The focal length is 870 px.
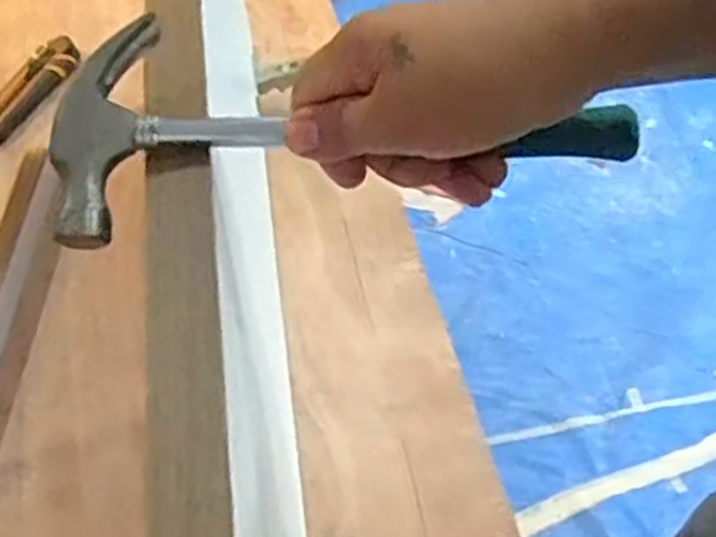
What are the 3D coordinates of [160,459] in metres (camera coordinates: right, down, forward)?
(-0.067, 0.065, 0.290)

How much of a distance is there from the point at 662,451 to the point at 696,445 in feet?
0.17

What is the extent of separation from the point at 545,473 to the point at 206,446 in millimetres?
1172

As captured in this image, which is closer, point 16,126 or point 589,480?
point 16,126

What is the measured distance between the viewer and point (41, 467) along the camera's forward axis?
2.089 feet

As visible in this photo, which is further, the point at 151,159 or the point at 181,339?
the point at 151,159

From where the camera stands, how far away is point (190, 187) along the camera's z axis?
0.36 m

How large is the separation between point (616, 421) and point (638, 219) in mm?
447

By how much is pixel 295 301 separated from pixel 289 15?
37.3 centimetres

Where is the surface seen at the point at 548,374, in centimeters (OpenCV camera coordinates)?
(32.9, 18.4, 150.3)

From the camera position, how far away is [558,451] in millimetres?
1403

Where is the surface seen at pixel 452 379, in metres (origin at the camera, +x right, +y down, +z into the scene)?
(0.073, 0.085, 0.665)

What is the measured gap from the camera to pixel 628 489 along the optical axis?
4.470 ft

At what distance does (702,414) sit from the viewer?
1.43 m

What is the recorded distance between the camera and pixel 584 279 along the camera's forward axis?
1.62 meters

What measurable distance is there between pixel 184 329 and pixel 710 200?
1.57m

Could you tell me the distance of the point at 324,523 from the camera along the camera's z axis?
23.46 inches

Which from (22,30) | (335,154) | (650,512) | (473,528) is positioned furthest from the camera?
(650,512)

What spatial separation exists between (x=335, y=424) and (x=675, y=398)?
993 mm

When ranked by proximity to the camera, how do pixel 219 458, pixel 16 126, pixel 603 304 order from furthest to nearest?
pixel 603 304 > pixel 16 126 > pixel 219 458

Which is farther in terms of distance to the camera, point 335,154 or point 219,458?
point 335,154

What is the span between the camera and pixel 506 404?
4.821ft

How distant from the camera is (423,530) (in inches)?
23.30
